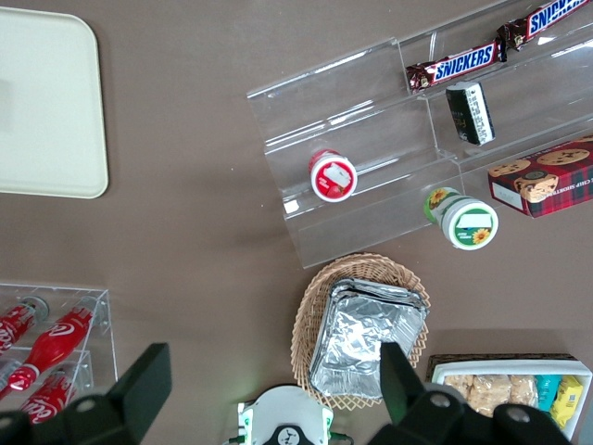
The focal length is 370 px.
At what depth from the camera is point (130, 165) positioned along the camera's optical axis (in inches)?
22.52

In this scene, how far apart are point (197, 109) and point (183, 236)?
0.207m

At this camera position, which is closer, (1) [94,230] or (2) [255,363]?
(1) [94,230]

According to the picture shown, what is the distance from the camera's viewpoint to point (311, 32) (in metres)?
0.524

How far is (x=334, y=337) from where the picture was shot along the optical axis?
582 millimetres

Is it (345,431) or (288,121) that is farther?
(345,431)

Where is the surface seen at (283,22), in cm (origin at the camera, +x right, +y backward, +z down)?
(-2.6, -51.8, -27.6)

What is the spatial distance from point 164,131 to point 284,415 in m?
0.535

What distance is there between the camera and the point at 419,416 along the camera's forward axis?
0.094 metres

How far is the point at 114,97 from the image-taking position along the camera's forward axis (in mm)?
540

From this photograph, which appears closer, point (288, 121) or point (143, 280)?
point (288, 121)

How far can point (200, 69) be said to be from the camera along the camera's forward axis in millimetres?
533

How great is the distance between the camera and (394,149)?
23.06 inches

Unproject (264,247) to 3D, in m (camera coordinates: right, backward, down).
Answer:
(-0.064, -0.627, 0.048)

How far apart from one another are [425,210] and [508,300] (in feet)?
1.156

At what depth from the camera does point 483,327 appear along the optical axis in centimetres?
69.0

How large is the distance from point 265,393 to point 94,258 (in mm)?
394

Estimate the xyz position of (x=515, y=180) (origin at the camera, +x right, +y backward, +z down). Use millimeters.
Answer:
(234, -406, -43)

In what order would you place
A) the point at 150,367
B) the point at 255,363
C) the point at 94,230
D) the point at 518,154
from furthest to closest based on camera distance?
the point at 255,363 → the point at 94,230 → the point at 518,154 → the point at 150,367

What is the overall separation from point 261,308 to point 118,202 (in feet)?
0.978

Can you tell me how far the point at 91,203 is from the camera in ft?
1.927

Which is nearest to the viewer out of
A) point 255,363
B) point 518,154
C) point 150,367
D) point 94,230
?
point 150,367

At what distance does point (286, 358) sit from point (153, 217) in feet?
1.163
